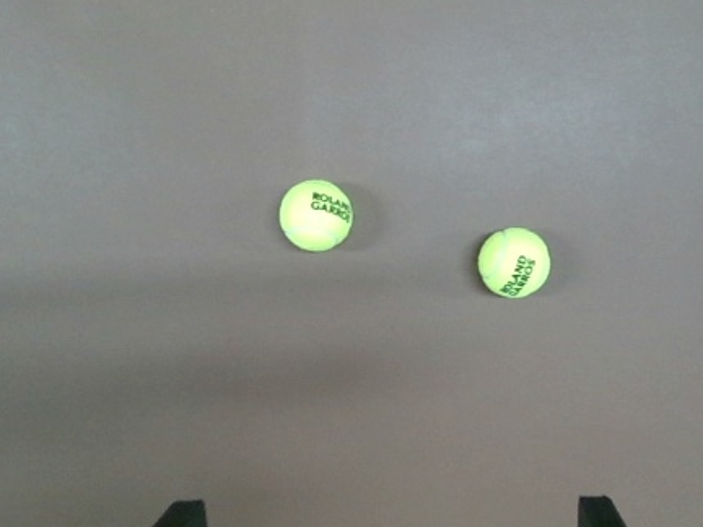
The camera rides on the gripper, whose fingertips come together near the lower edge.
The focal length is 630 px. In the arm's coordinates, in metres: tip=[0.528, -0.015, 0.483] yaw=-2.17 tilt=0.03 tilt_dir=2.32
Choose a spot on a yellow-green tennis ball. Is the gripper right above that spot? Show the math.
Yellow-green tennis ball: pixel (313, 209)
Where the gripper would land: (422, 269)
Error right in the picture ≈ -0.098 m
Error up in the picture ≈ 0.067 m
Picture right, in the arm's axes = (cos(yaw), sin(yaw)) = (cos(-2.17), sin(-2.17)) = (-0.564, -0.826)
Picture up, in the arm's axes = (-sin(yaw), cos(yaw)) = (0.826, -0.564)
Move = error right × picture right + error up × picture up = -0.098 × (-0.564, -0.826) + 0.067 × (0.826, -0.564) = (0.111, 0.043) m
Goal = tip + move = (0.528, -0.015) + (0.111, 0.043) = (0.639, 0.028) m
Distance to move = √(0.111² + 0.043²) = 0.119 m
Lined up (within 0.02 m)? 0.119 ≥ 0.02, so no
